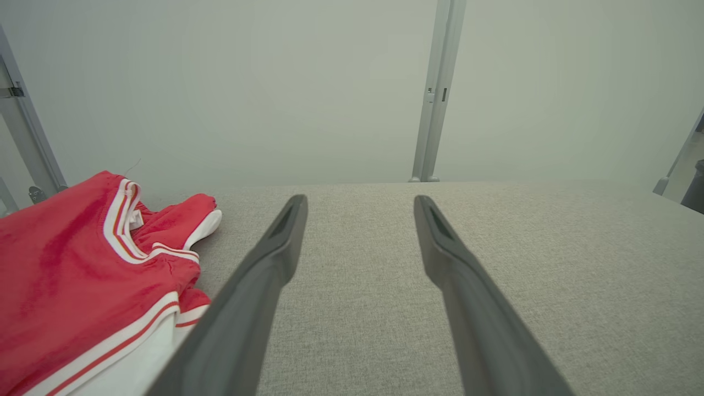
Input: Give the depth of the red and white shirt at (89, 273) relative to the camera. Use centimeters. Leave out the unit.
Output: 21.5
